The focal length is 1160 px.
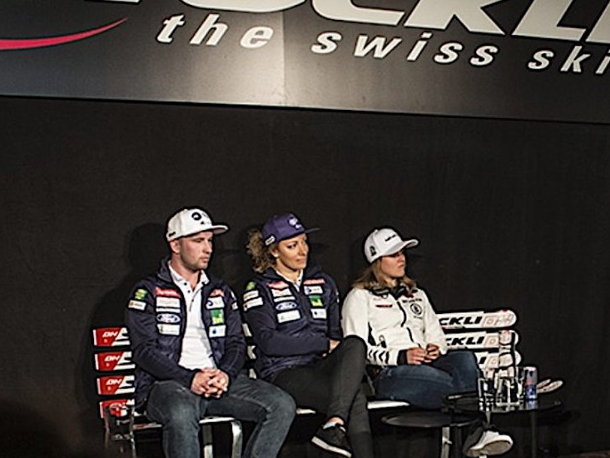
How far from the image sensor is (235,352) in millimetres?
4847

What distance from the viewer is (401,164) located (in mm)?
5519

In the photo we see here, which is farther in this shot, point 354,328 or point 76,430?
point 354,328

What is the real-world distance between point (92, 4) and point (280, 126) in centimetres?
99

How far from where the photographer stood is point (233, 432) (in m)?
4.67

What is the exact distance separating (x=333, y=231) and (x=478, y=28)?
1.24 meters

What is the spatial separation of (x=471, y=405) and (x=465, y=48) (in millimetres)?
1837

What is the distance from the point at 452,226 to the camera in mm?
5645

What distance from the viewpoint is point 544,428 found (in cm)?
582

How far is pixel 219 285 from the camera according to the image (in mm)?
4904

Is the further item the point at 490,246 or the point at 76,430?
the point at 490,246

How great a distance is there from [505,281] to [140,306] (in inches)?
77.4

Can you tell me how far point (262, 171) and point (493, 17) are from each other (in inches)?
56.7

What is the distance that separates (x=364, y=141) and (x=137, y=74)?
1.13m

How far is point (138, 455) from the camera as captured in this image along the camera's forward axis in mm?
4921

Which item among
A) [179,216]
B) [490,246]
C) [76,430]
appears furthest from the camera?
[490,246]

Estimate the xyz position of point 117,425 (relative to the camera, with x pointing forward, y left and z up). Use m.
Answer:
(4.68, 0.76, -0.80)

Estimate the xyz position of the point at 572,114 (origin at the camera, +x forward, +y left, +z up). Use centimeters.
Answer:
(581, -134, 57)

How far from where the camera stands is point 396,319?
525 cm

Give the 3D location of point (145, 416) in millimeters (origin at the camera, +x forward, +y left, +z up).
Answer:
(4665, 644, -756)

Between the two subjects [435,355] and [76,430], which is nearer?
[76,430]

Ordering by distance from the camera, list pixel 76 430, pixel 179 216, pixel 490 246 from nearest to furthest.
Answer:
1. pixel 76 430
2. pixel 179 216
3. pixel 490 246

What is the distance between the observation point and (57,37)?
190 inches
